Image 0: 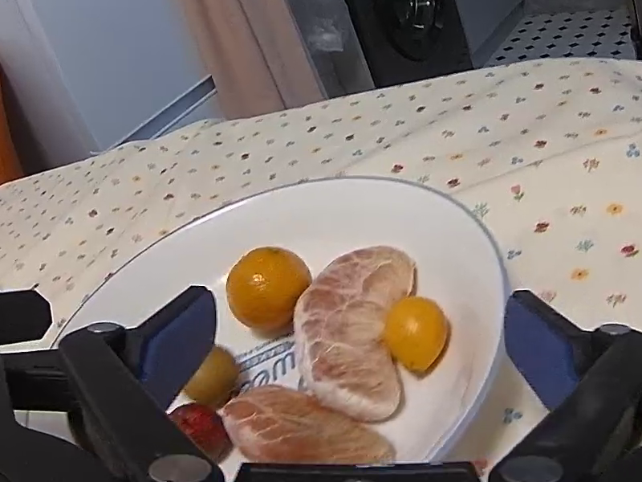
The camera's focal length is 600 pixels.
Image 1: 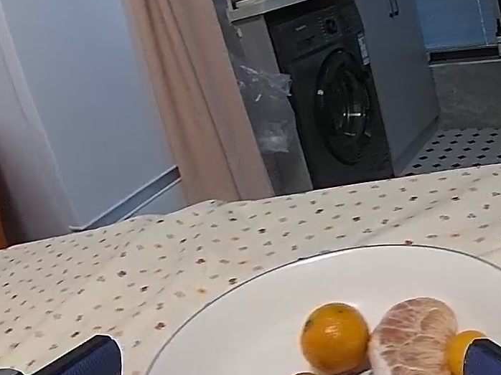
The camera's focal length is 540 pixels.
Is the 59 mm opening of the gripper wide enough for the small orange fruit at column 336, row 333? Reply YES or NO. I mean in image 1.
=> YES
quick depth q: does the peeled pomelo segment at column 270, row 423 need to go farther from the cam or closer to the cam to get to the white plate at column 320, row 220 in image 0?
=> Farther
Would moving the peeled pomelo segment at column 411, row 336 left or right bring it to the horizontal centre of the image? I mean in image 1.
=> Left
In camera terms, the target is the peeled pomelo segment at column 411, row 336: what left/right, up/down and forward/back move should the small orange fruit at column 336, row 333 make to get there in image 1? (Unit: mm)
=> Right: 40 mm, down: 2 mm, back: 1 mm
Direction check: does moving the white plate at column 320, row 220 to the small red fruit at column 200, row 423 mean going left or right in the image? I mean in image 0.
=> Left
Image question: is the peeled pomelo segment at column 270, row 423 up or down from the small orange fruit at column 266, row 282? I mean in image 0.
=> Down
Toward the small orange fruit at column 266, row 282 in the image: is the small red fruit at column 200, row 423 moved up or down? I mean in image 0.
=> Up
